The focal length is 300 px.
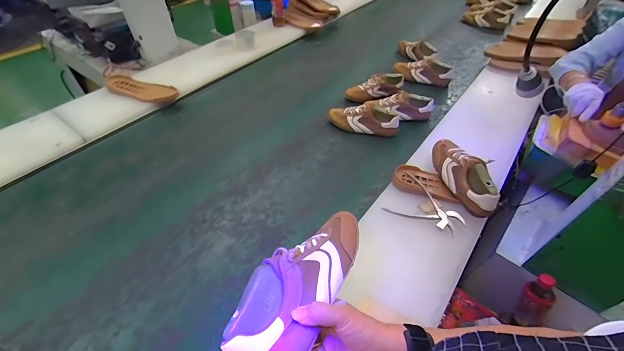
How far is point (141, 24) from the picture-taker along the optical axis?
3.987ft

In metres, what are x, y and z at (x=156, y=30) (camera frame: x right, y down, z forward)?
(-0.672, -0.623, 1.272)

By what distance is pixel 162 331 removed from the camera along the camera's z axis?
1.961 feet

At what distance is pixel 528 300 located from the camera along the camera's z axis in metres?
0.717

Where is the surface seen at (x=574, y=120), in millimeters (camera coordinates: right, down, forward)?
(730, -152, 820)

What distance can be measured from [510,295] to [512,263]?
4.34 inches

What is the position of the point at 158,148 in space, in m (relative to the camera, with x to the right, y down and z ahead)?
(-0.499, -0.088, 0.961)

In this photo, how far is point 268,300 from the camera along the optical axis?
14.04 inches

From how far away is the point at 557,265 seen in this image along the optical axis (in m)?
0.682

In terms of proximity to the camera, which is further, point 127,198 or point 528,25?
point 528,25

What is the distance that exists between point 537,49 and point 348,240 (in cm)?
133.6

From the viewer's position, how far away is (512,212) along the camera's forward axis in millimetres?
878

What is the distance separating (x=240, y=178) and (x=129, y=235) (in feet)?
1.049

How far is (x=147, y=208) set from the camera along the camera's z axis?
0.825m

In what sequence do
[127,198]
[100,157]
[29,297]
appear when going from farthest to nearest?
[100,157]
[127,198]
[29,297]

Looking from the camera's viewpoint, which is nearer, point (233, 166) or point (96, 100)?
point (233, 166)

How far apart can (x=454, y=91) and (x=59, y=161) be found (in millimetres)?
1477

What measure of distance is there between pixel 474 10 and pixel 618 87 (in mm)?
1161

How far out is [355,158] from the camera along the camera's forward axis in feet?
3.187

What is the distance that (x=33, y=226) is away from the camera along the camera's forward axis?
76.3 cm

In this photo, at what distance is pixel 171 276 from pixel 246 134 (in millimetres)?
490

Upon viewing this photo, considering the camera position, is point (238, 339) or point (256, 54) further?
point (256, 54)

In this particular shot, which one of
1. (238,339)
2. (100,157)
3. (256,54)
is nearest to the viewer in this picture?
(238,339)
